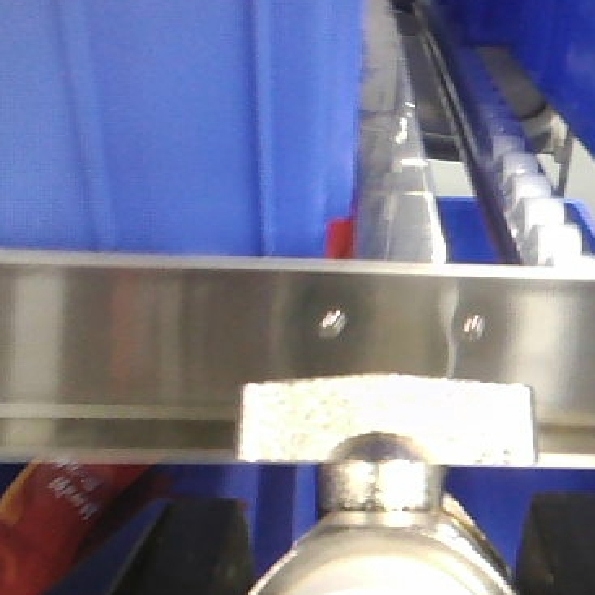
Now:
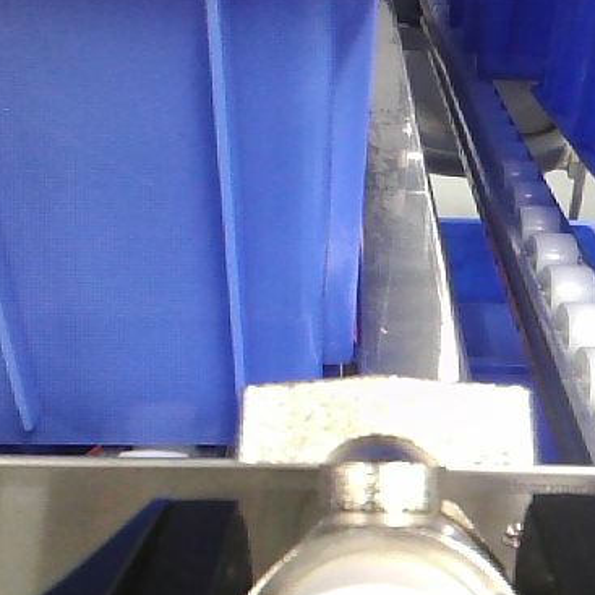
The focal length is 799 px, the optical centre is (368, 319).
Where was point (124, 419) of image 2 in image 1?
[176, 247]
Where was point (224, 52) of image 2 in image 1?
out of view
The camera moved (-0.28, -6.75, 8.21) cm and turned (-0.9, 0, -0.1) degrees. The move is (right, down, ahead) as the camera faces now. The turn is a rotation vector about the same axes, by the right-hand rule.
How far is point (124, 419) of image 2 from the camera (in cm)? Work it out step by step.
Same point in image 1: (176, 247)
Lens distortion: small
With the camera's turn undone = (176, 247) rotated by (0.9, 0, 0.1) degrees = (176, 234)
Disparity in y = 234 - 419 = -185 px
Pixels from centre = 234 - 319 = -85 px
Depth = (focal length × move down - pixels from centre × move ahead) / disparity = (799 × (-6.75) - (-85) × 8.21) / (-185) = (-5393.25 - (-697.85)) / (-185) = -4695.4 / (-185) = 25.4 cm
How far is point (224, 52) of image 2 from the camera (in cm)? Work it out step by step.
Same point in image 1: out of view, so can't triangulate
Depth by eye ≈ 19.1 cm
